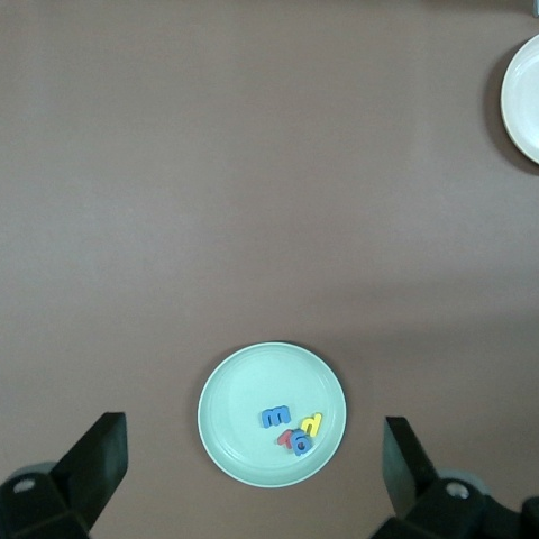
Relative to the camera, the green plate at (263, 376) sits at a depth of 60.3 cm.
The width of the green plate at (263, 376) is 20.3 cm.
